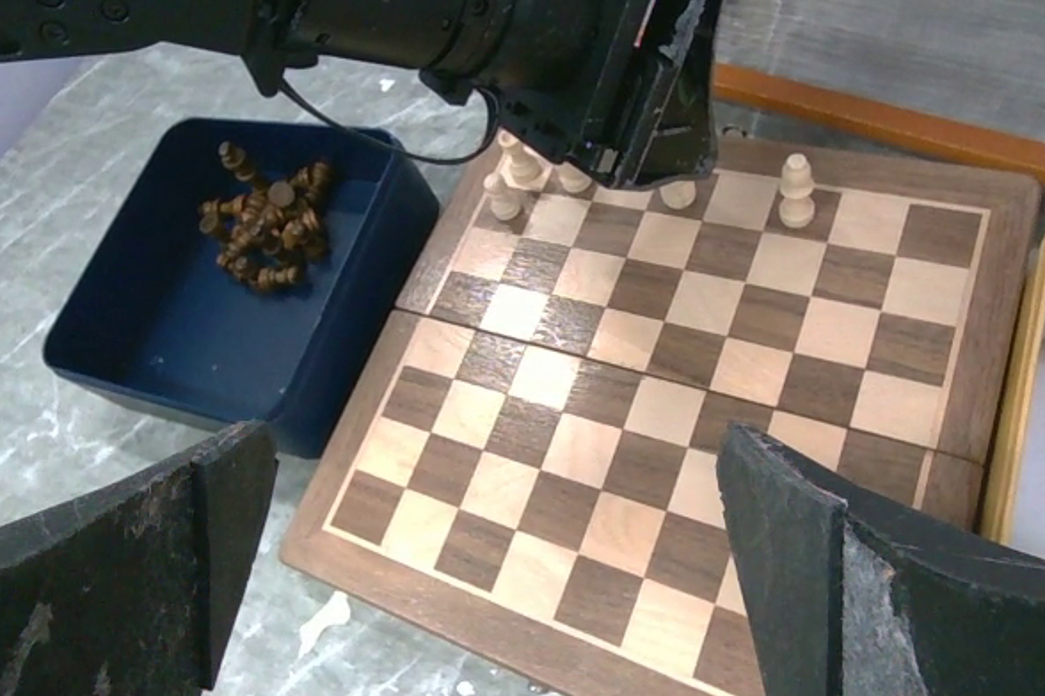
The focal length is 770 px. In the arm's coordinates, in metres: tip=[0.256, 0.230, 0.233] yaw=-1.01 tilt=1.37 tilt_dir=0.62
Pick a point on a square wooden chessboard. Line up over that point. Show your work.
Square wooden chessboard: at (617, 324)
Going straight down, the gripper lands at: (650, 610)
Gap right in the picture ~ -0.007 m
Gap up in the picture ~ 0.135 m
Picture right, in the arm's axes = (cos(yaw), sin(yaw)) = (cos(-1.01), sin(-1.01)) = (0.532, -0.847)
Picture up, in the arm's axes = (-sin(yaw), cos(yaw)) = (0.847, 0.532)
Move = gap right * picture right + gap up * picture up = -0.007 * (0.532, -0.847) + 0.135 * (0.847, 0.532) = (0.111, 0.078) m
Target = tip + move = (0.256, 0.230) + (0.111, 0.078) = (0.367, 0.308) m
Distance to move = sqrt(0.111**2 + 0.078**2) = 0.136 m
Lined up already (within 0.02 m)? 0.136 >= 0.02, so no
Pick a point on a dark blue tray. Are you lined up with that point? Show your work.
Dark blue tray: at (208, 355)
Going straight down, the gripper lands at: (650, 610)
Gap right in the picture ~ -0.270 m
Gap up in the picture ~ 0.168 m
Picture right, in the arm's axes = (cos(yaw), sin(yaw)) = (cos(-1.01), sin(-1.01)) = (0.532, -0.847)
Picture up, in the arm's axes = (-sin(yaw), cos(yaw)) = (0.847, 0.532)
Move = gap right * picture right + gap up * picture up = -0.270 * (0.532, -0.847) + 0.168 * (0.847, 0.532) = (-0.001, 0.318) m
Target = tip + move = (0.256, 0.230) + (-0.001, 0.318) = (0.255, 0.548) m
Distance to move = sqrt((-0.001)**2 + 0.318**2) = 0.318 m
Lined up (within 0.02 m)? 0.318 >= 0.02, so no
